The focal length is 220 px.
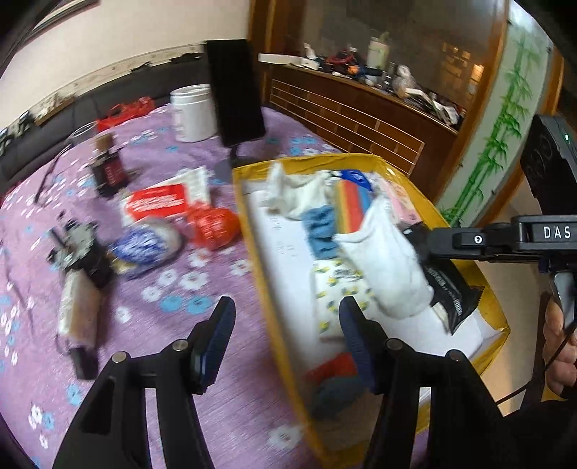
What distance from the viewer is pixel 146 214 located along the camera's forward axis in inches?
8.18

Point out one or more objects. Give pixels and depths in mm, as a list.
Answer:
- purple flowered cover (172, 288): 189 mm

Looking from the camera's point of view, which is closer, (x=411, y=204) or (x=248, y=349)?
(x=248, y=349)

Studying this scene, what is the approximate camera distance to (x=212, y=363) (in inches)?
2.99

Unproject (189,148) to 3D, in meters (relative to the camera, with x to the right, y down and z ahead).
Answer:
(-0.176, -0.169, 0.345)

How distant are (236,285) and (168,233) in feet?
0.287

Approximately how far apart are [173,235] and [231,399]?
0.531ft

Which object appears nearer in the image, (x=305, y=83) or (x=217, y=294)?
(x=217, y=294)

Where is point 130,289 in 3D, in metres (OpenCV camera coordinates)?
(-0.159, 0.047, 0.179)

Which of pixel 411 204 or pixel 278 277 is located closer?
pixel 278 277

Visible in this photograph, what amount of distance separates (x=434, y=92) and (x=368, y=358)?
3.362 ft

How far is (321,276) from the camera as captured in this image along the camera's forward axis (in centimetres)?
18.6

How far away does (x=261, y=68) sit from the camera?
3.750 ft

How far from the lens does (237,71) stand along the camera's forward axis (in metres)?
0.223

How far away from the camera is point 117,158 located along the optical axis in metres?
0.237

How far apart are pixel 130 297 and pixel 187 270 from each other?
69 mm

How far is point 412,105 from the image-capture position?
0.618 metres

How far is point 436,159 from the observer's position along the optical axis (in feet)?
2.184
